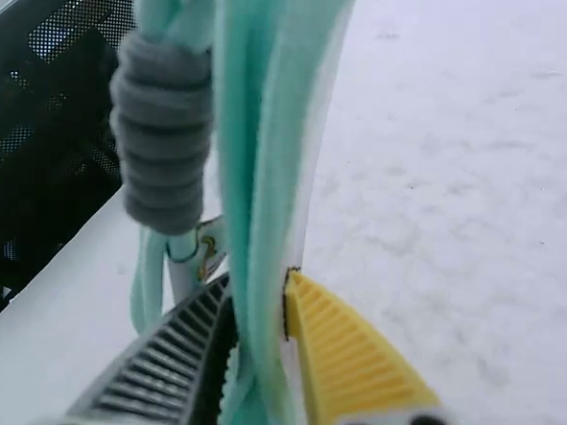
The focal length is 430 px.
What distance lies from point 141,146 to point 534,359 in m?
0.174

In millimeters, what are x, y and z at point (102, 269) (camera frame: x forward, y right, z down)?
(403, -169, 53)

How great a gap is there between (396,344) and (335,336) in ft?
0.402

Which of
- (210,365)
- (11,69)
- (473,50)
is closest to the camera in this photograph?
(210,365)

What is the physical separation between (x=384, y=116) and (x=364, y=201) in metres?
0.085

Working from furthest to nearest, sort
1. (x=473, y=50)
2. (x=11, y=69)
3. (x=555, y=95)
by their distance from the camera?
(x=11, y=69)
(x=473, y=50)
(x=555, y=95)

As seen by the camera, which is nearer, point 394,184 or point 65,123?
point 394,184

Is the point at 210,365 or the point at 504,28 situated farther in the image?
the point at 504,28

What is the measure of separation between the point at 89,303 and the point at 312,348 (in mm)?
330

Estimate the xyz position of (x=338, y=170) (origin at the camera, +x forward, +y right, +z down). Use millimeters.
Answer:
(320, 40, -31)

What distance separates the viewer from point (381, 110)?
0.340 metres

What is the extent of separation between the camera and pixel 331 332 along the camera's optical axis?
0.104 metres

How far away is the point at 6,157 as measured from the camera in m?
0.513

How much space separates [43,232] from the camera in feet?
1.953

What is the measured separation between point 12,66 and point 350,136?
1.265ft

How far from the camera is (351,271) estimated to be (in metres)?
0.254

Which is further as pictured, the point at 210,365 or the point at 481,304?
the point at 481,304

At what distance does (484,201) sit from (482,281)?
5.1cm

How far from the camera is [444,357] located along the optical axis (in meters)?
0.197

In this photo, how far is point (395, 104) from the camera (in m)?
0.336

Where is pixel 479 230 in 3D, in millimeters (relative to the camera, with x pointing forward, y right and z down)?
(230, 103, 10)

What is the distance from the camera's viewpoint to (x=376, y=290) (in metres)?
0.237

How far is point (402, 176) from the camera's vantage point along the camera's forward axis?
283 mm
